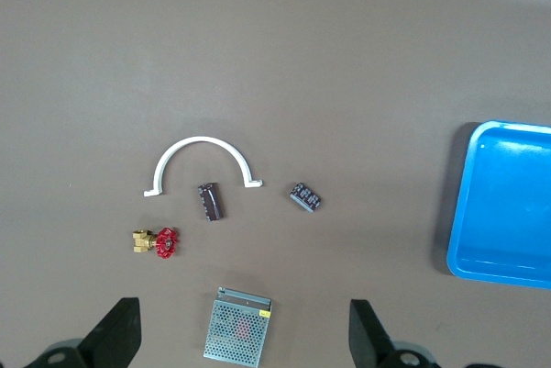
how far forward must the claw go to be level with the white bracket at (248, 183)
~16.9 in
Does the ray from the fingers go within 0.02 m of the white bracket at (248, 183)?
nope
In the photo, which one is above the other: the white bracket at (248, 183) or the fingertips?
the white bracket at (248, 183)
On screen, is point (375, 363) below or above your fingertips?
below
